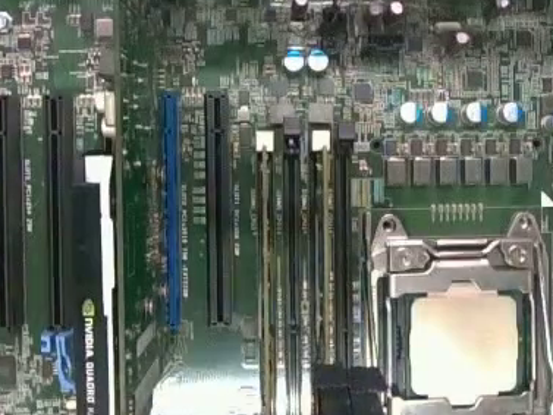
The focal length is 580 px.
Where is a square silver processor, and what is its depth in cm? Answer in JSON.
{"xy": [462, 302], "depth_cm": 23.0}
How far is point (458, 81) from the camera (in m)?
0.24
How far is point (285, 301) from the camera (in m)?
0.23
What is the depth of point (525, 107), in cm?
23.8
